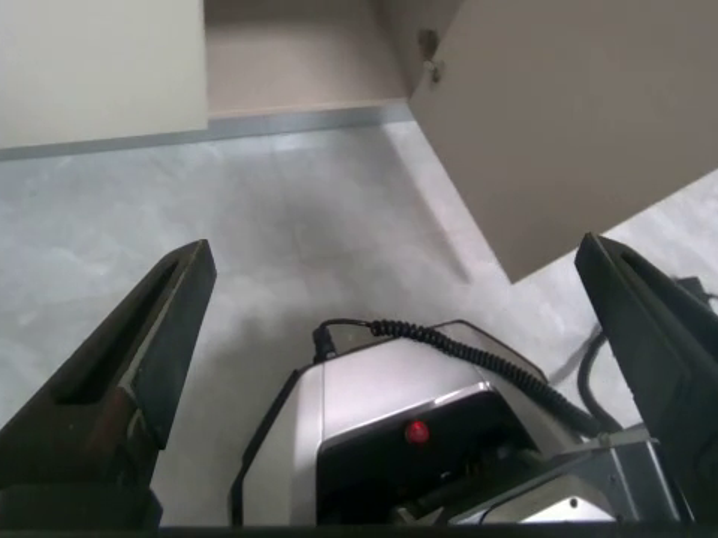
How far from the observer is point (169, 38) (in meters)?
0.581

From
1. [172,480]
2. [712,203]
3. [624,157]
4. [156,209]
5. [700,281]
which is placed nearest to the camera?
[624,157]

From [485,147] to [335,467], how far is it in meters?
0.498

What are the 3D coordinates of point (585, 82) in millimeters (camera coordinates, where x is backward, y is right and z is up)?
(-552, 257, 210)

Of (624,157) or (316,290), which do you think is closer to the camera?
(624,157)

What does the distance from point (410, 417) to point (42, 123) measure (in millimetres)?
603

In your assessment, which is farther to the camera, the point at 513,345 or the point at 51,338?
the point at 513,345

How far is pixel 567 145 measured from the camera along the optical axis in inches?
23.78

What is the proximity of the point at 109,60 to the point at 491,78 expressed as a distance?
1.601 feet

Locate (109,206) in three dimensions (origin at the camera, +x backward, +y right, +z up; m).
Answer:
(-0.804, -0.405, 0.101)

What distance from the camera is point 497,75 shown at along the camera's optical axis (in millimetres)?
668

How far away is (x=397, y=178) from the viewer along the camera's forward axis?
3.189 feet

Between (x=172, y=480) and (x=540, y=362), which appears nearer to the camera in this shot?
(x=172, y=480)

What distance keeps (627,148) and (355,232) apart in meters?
0.487

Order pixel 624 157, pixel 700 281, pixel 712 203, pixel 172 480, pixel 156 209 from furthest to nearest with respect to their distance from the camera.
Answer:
1. pixel 712 203
2. pixel 700 281
3. pixel 156 209
4. pixel 172 480
5. pixel 624 157

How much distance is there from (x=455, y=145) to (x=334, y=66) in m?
0.249

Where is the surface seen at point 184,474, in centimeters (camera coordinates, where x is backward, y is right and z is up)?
(-71.2, -25.3, -30.0)

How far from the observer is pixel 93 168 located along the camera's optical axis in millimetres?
813

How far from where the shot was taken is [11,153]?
758 mm

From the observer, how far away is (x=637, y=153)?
0.526 meters

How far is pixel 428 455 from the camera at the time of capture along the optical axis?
573 millimetres

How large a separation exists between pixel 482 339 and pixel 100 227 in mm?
615

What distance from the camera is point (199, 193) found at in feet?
2.795
